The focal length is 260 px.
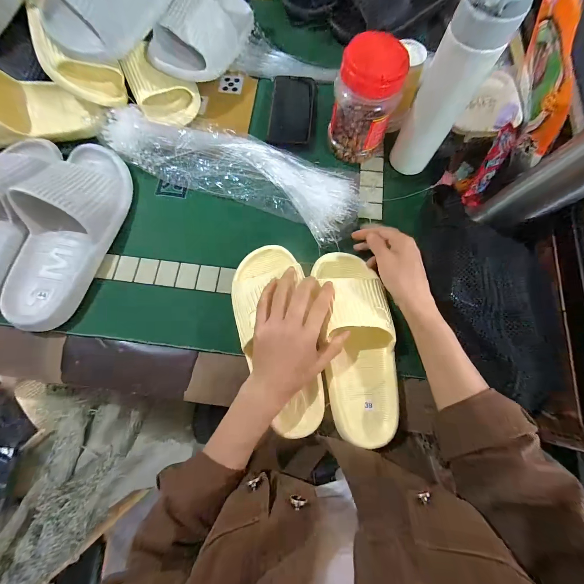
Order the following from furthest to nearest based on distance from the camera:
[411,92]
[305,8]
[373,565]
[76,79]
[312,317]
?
[305,8] → [76,79] → [411,92] → [312,317] → [373,565]

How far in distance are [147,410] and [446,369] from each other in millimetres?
513

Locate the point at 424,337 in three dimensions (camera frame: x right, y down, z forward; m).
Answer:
(0.154, 0.052, 0.303)

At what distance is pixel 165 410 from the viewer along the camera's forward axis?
533 mm

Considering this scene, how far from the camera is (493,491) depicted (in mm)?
244

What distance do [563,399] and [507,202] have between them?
0.850 ft

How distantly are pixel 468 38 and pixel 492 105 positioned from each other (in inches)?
7.86

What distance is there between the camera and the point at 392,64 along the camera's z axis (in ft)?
1.07

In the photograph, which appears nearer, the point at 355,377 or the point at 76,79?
the point at 355,377

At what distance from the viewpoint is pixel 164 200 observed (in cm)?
42.3

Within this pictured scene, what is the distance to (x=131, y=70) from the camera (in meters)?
0.43

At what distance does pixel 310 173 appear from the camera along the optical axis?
0.39 m

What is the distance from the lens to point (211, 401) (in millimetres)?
352

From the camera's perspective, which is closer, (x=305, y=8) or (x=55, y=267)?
(x=55, y=267)

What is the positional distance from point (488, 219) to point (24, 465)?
3.130ft

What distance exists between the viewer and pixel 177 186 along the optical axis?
43.4cm

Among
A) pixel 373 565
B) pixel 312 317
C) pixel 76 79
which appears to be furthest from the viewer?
pixel 76 79

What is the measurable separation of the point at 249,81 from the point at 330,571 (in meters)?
0.70

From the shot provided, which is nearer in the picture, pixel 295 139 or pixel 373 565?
pixel 373 565

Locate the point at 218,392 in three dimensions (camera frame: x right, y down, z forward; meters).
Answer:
(-0.101, 0.138, 0.357)

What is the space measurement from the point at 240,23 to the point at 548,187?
0.59 m

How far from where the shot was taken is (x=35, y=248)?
37.1cm

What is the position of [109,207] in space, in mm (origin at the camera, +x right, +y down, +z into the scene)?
(-275, -127, 392)
